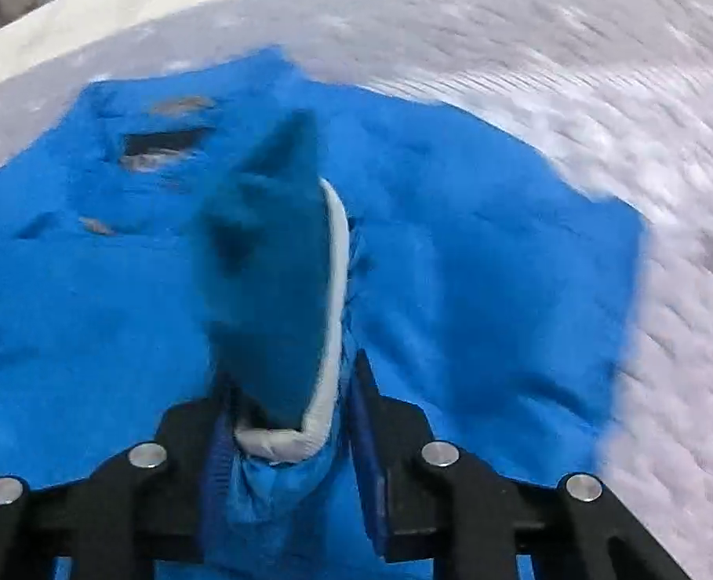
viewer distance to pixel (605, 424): 16.0 cm
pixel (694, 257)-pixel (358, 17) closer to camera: Pixel (694, 257)
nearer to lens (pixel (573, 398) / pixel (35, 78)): Pixel (573, 398)
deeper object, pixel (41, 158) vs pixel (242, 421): Pixel (41, 158)
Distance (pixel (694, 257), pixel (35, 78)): 60.2 cm
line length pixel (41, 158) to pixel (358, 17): 26.6 cm
